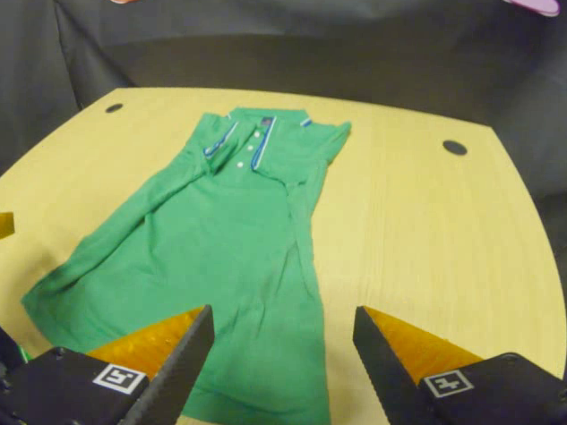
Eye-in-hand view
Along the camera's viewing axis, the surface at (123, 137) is 20.6in out.
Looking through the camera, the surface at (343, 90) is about 23.4in away.
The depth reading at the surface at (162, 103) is 25.1in.
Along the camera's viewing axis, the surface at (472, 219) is 14.0in out.
